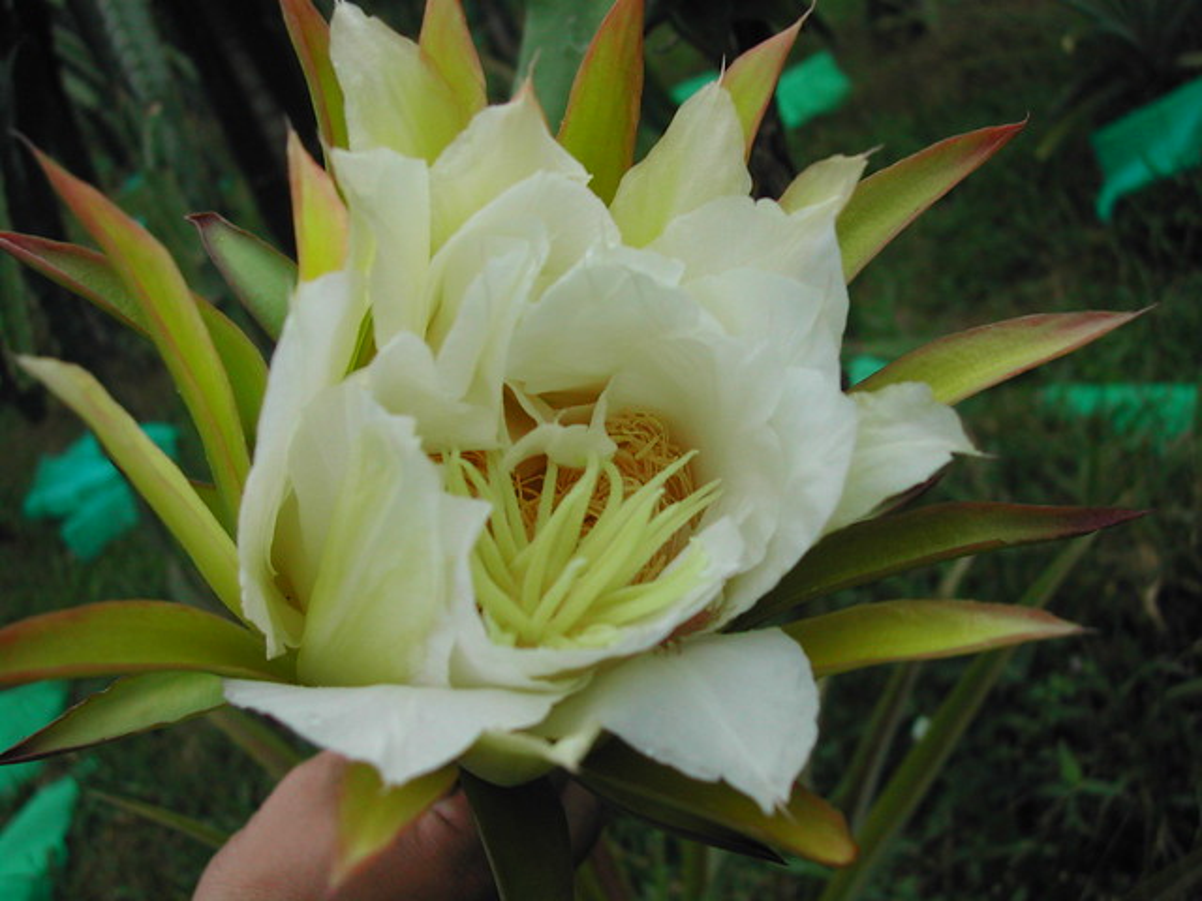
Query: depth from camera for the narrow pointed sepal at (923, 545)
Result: About 14.8 inches
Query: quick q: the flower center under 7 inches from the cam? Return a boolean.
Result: False
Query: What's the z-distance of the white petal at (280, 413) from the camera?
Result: About 13.3 inches
